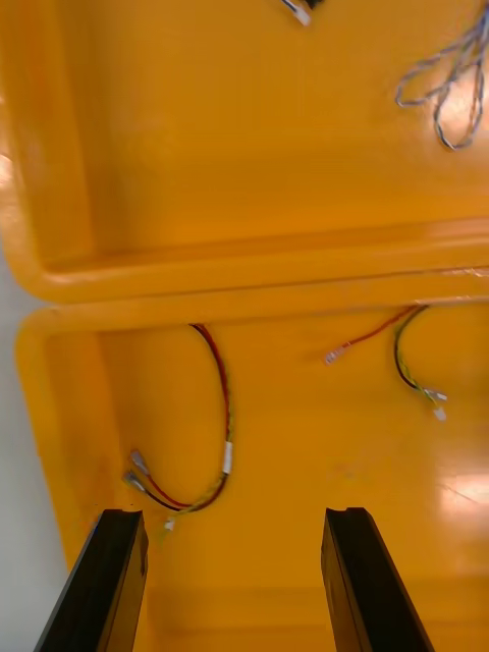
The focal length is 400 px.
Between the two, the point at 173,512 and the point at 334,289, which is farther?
the point at 173,512

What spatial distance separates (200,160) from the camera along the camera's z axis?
0.240 meters

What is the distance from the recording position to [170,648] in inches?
12.44

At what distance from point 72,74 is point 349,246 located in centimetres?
18.8

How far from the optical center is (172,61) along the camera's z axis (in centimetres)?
22.7

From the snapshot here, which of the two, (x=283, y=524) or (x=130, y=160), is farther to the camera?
(x=283, y=524)

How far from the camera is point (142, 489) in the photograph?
29.1cm

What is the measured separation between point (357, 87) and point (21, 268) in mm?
206

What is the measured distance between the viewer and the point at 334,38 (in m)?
0.221

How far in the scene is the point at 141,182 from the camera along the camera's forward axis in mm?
244

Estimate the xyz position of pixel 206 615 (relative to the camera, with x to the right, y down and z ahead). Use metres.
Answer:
(-0.024, 0.235, 0.321)

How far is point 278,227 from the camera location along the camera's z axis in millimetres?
247

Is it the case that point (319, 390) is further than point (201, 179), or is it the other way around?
point (319, 390)

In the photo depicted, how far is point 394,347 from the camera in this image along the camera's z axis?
26.2 centimetres

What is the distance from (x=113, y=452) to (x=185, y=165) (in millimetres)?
196

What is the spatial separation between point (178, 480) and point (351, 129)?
258mm

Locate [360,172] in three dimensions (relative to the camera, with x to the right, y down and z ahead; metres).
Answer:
(0.074, -0.091, 0.238)
